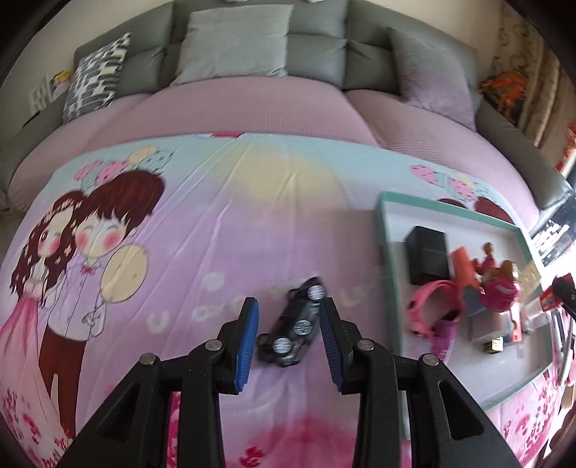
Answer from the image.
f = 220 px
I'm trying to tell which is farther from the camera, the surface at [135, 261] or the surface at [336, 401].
The surface at [135, 261]

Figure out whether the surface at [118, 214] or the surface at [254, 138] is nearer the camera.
The surface at [118, 214]

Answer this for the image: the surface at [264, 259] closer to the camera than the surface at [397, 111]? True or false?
True

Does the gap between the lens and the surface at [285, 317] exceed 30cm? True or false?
False

